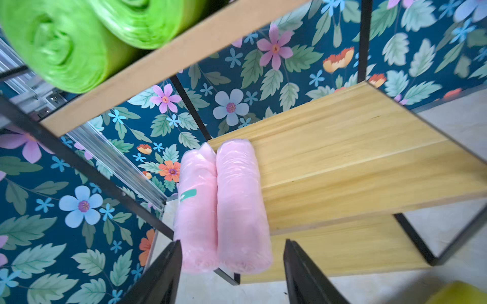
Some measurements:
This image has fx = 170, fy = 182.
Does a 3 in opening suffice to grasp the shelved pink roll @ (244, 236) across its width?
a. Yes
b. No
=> a.
